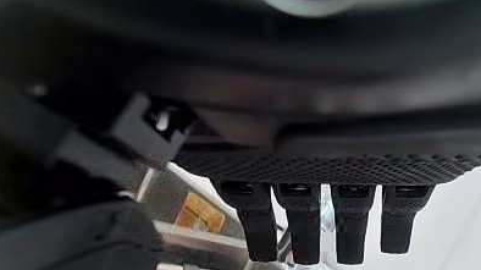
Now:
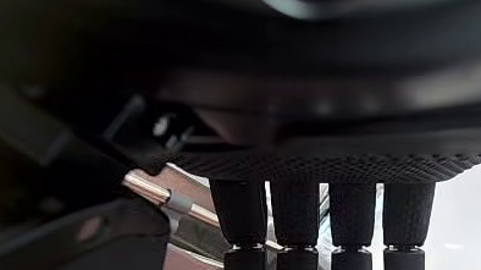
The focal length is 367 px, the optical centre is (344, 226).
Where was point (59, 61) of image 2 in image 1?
on the gripper
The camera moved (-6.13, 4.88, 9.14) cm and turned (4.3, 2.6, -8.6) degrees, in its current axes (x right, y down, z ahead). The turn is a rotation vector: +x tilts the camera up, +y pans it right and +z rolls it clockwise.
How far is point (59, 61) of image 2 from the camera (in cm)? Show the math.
Same point in image 1: it moves with the camera, so can't triangulate
Depth by eye: about 4.8 cm
